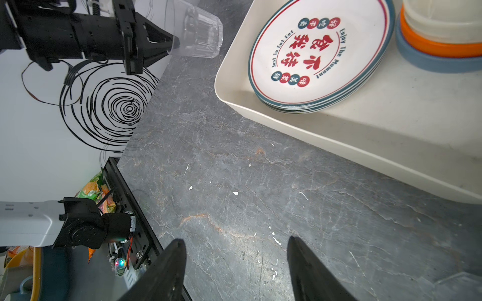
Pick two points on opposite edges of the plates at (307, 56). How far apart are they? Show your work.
Physical size: about 19.4 cm
Edges: (249, 56), (381, 56)
Apparent size = 381 - 249 = 132 px
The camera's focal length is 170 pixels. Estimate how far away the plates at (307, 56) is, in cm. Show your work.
Depth = focal length * physical size / apparent size = 170 * 19.4 / 132 = 25.0 cm
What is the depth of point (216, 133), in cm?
37.1
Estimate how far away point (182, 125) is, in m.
0.447
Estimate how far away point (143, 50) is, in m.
0.279
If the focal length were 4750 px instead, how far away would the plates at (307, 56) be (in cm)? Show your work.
Depth = focal length * physical size / apparent size = 4750 * 19.4 / 132 = 698.1 cm
